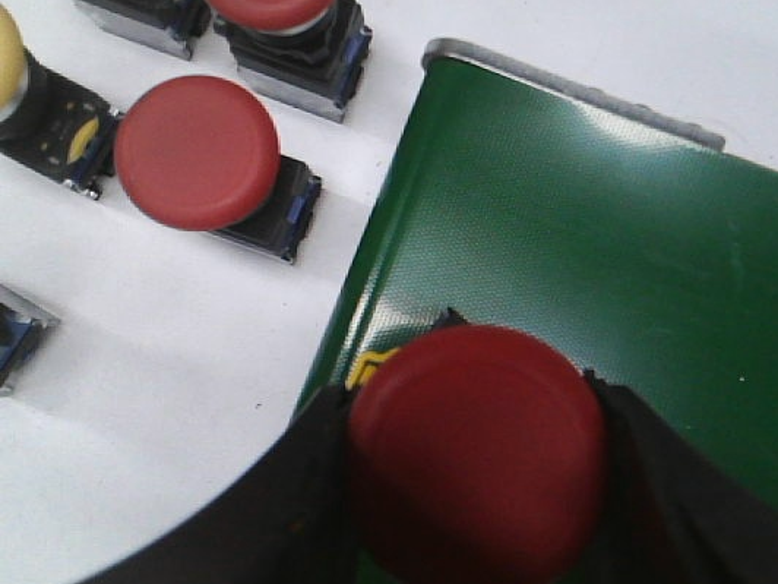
the red button near (196, 148) width (real): 3.7 centimeters
